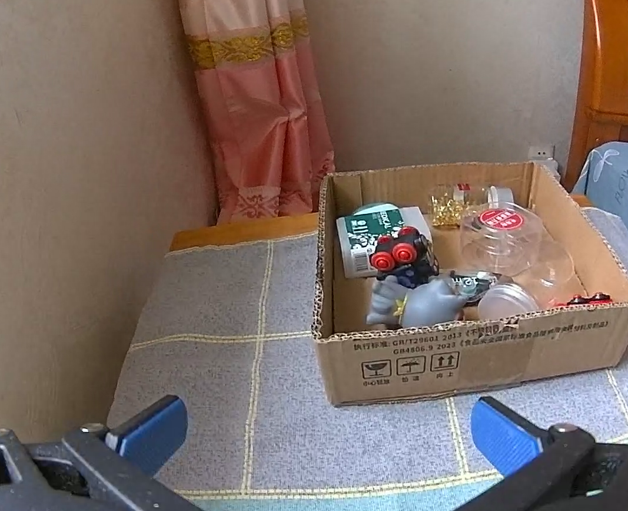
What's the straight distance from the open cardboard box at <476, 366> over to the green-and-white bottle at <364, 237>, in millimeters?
157 millimeters
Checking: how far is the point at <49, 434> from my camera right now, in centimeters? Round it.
33 centimeters
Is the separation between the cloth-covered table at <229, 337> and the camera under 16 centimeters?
no
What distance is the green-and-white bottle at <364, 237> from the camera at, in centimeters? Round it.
39 centimeters
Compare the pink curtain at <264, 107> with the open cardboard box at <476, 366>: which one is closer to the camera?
the open cardboard box
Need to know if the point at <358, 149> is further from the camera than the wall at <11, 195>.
yes
